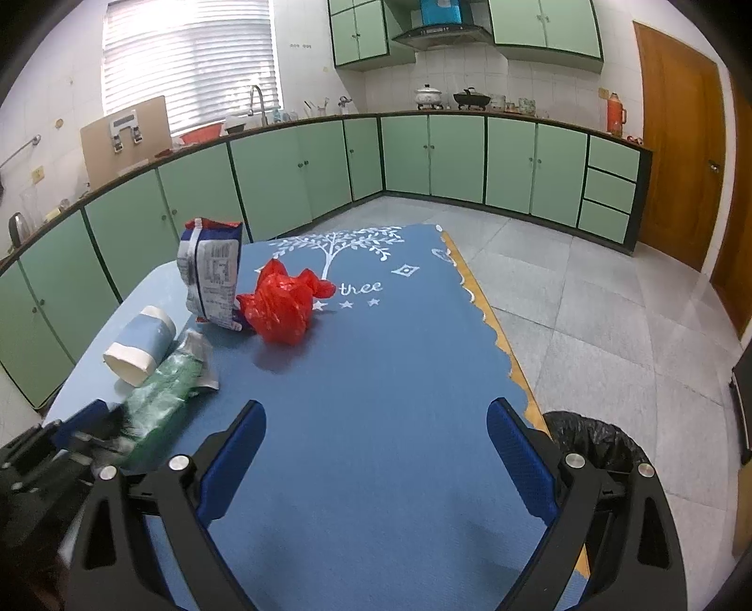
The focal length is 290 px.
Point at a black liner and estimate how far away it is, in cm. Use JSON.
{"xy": [592, 442], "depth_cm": 32.6}
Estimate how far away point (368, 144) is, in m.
2.08
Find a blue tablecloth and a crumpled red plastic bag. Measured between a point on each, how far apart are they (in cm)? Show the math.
Blue tablecloth: pixel (376, 376), depth ≈ 21.3 cm
Crumpled red plastic bag: pixel (281, 306), depth ≈ 21.1 cm
Difference across the image ≈ 8.9 cm
Depth difference = 21.3 − 21.1 = 0.2 cm
Distance = √(difference across the image² + depth difference²) = √(8.9² + 0.2²) = 8.9 cm
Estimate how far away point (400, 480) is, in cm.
14.8
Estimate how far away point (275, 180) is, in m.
1.56
